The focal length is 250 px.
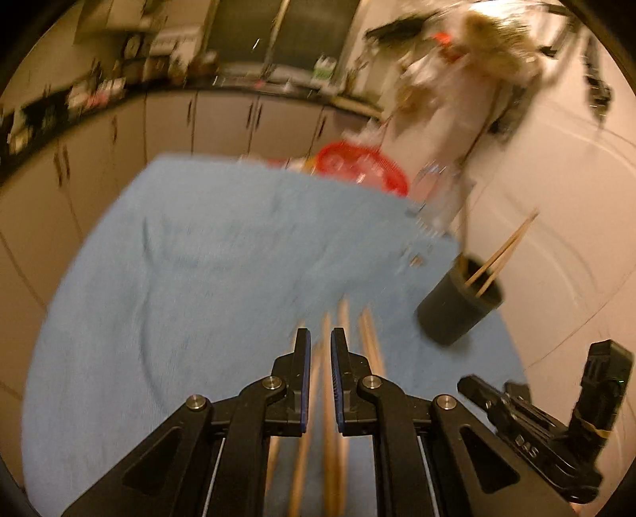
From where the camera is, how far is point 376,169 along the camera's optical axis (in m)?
0.774

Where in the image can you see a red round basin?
(362, 167)

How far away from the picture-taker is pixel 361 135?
1077 millimetres

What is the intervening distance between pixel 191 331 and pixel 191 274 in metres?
0.072

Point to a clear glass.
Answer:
(433, 187)

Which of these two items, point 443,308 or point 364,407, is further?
point 443,308

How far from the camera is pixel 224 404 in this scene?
0.231 feet

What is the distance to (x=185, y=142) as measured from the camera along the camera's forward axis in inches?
46.03

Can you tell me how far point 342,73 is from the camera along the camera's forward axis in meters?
1.352

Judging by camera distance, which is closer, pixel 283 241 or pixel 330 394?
pixel 330 394

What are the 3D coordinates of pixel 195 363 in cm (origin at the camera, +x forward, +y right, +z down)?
(19.1, -11.0, 8.1)

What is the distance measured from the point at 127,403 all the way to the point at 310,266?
0.865ft

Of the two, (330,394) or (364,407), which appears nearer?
(364,407)

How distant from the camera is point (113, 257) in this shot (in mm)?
226

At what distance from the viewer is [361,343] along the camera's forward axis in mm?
258

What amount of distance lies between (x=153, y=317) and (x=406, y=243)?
1.340 ft

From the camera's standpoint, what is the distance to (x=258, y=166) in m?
0.469

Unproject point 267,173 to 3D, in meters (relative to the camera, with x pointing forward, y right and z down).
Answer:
(0.457, -0.101, -0.201)

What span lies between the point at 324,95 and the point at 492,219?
1314 mm
